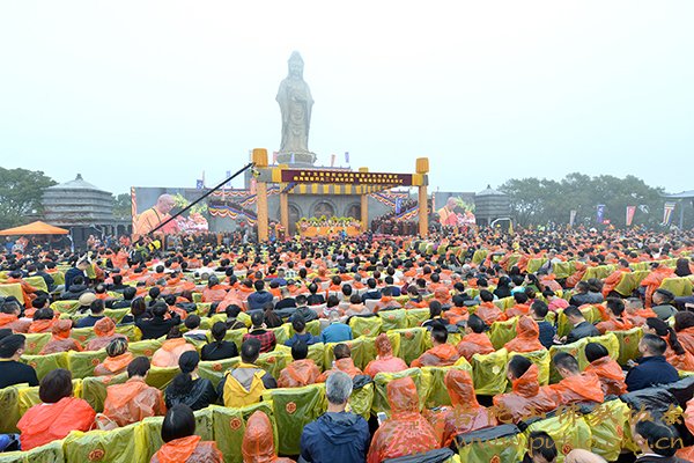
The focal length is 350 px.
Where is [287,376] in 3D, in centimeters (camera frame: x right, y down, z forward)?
(-60, 146, 350)

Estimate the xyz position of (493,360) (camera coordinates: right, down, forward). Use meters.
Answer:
(1.52, 1.34, 3.62)

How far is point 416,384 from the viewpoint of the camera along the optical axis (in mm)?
3166

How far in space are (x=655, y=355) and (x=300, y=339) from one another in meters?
3.73

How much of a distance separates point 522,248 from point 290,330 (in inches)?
435

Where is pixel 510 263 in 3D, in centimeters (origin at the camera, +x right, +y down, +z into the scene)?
(554, 108, 1177)

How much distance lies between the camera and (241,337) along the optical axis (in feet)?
15.2

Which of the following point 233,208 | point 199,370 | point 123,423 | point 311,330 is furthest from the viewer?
point 233,208

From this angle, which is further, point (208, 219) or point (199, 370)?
point (208, 219)

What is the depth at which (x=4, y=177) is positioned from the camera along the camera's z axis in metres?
24.6

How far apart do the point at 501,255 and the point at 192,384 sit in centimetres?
1177

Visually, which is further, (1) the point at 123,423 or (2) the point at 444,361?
(2) the point at 444,361

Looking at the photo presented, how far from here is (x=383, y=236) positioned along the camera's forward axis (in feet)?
79.8

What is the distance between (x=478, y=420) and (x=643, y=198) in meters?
42.9

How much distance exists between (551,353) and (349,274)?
5.42 m

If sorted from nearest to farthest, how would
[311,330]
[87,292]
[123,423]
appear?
1. [123,423]
2. [311,330]
3. [87,292]

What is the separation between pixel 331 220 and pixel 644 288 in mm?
20638

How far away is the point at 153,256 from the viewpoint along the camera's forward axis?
15.5 meters

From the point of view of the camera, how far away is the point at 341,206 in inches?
1169

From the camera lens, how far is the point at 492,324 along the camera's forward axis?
5039 millimetres

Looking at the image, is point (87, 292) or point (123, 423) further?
point (87, 292)

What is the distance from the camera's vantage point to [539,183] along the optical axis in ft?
135

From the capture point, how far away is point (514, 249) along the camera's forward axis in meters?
14.5
